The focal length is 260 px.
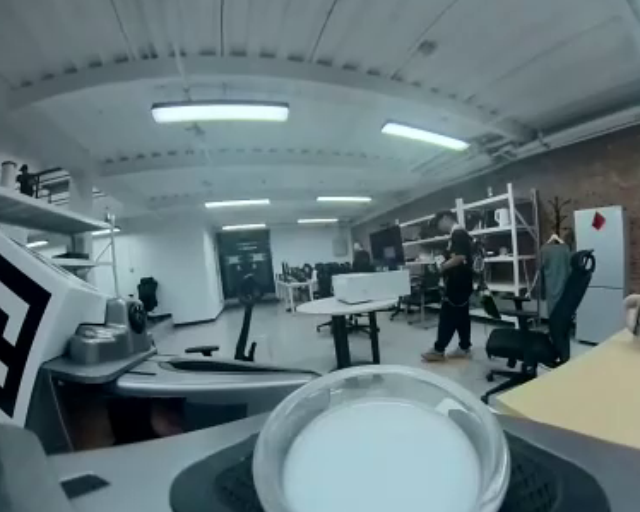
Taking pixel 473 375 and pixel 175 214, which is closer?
pixel 473 375

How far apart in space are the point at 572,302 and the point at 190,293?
716.9 centimetres

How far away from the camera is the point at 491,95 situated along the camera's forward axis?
7.273 feet

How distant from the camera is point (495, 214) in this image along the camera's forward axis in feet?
9.802

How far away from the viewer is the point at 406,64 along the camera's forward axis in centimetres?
199.3

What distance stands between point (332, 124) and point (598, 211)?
10.409 ft

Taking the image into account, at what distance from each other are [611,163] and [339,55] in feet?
10.423

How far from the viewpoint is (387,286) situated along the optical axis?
7.519 feet

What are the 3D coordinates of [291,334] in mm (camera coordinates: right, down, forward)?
(-501, 1300, 4283)

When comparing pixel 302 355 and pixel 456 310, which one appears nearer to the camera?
pixel 456 310

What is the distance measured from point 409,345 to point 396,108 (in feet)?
9.070

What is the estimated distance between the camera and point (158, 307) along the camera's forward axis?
243.22 inches

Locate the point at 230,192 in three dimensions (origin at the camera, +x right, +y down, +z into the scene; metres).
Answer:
(-1.891, -1.320, 5.506)

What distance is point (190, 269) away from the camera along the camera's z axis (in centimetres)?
642.3

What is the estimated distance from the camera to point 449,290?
2.245 m

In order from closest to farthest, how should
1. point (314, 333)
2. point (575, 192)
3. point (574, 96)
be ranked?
point (574, 96) < point (575, 192) < point (314, 333)

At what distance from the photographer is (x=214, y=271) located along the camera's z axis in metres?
7.078
